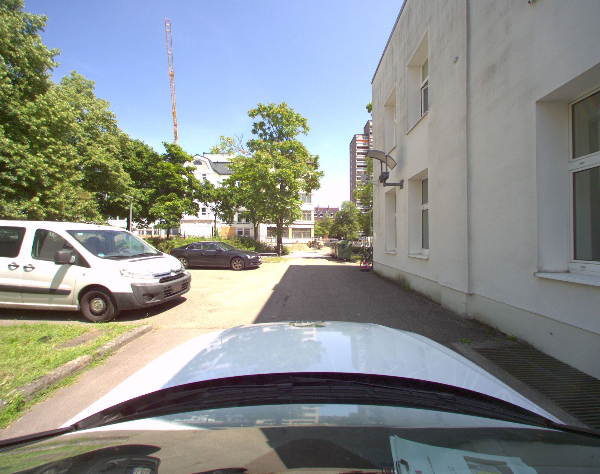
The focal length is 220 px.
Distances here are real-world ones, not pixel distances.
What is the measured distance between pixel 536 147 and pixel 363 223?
23159mm

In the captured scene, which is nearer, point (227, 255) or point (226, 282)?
point (226, 282)

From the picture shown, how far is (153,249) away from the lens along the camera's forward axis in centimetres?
584

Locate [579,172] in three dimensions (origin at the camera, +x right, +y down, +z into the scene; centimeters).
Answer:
(360, -82, 294)

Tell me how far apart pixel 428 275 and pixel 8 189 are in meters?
15.8

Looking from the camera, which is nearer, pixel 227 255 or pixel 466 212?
pixel 466 212

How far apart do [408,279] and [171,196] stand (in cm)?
1963

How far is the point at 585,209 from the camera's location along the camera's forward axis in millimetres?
3067

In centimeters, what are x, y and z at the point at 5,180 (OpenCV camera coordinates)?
(-1251, -227, 942)

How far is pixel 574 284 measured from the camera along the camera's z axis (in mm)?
2556

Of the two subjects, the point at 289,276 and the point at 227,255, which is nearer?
the point at 289,276

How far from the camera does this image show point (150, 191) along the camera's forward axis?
19602 mm

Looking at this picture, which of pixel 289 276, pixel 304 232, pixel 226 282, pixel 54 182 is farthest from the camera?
pixel 304 232

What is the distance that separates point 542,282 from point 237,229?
54.4 metres

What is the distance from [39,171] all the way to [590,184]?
1647cm

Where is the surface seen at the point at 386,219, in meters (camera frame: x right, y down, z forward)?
(3.22, -0.61, 8.81)

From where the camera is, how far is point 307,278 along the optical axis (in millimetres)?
8557

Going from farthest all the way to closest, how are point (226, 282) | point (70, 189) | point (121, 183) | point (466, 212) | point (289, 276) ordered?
1. point (121, 183)
2. point (70, 189)
3. point (289, 276)
4. point (226, 282)
5. point (466, 212)

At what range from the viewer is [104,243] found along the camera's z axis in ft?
19.2

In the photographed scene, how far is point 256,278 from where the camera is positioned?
865cm

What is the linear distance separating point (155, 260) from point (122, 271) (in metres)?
0.73

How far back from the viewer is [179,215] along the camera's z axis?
21.5 m

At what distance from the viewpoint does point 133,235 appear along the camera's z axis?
573cm
